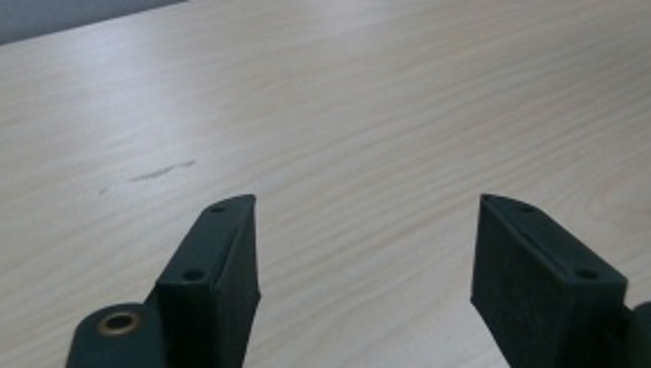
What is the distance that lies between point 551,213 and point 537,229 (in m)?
0.169

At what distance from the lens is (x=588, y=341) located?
0.232 ft

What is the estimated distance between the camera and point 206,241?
0.086 m

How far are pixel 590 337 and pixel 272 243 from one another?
17.1 centimetres

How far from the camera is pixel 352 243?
22.8 centimetres

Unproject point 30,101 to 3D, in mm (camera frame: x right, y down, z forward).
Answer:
(-189, -52, 319)

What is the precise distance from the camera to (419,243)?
227 mm

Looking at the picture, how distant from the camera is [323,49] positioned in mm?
359

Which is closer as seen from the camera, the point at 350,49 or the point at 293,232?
the point at 293,232

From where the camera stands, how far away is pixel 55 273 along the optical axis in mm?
219

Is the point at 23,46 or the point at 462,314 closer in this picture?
the point at 462,314

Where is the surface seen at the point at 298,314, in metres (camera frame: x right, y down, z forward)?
(-0.011, 0.053, 0.201)

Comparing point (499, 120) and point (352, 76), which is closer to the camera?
point (499, 120)

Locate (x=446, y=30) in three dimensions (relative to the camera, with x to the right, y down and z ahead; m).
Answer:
(0.091, -0.115, 0.376)

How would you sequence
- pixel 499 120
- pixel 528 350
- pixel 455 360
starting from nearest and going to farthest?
pixel 528 350, pixel 455 360, pixel 499 120

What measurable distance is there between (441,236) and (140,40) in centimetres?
27.6

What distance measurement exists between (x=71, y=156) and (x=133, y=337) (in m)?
0.246

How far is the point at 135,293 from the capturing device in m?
0.210

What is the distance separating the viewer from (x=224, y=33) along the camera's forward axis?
38.1 centimetres

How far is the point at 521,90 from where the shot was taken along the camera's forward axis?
1.039ft

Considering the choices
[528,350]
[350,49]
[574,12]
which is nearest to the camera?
[528,350]

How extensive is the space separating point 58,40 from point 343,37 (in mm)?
216

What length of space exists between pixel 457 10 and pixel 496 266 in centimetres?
35.3
